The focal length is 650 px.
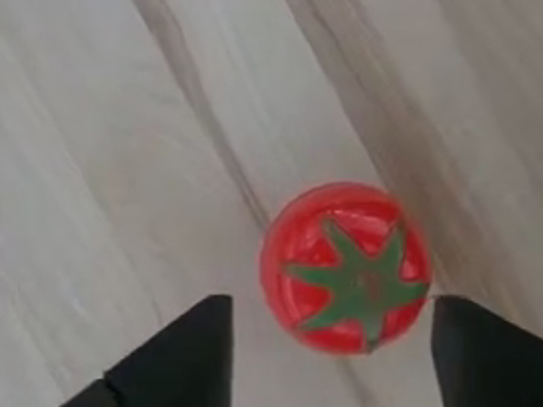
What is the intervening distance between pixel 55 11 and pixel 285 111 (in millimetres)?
90

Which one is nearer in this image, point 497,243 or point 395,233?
point 395,233

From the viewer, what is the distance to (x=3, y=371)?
24.2 cm

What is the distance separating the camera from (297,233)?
0.198m

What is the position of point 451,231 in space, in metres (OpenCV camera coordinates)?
(0.066, 0.010, 0.235)

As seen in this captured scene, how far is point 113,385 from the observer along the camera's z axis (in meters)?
0.073

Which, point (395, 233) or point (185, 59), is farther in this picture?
point (185, 59)

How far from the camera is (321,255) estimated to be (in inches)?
7.64

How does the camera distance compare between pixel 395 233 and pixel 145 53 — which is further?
pixel 145 53

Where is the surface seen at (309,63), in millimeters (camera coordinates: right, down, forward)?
(14, -50, 233)

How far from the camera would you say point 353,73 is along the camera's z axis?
0.763ft

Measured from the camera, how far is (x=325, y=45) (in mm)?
232

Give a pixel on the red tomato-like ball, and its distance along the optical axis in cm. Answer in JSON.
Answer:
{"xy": [345, 267], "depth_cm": 19.4}

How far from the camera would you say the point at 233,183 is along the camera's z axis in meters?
0.236

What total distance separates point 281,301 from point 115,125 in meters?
0.093

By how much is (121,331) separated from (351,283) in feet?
0.312

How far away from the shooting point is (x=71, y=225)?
0.781 ft
